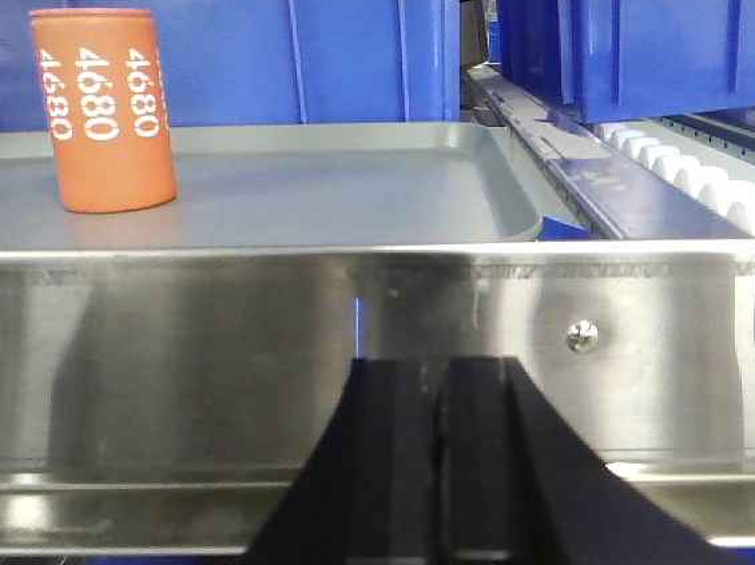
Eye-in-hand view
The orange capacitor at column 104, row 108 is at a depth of 10.6 inches.
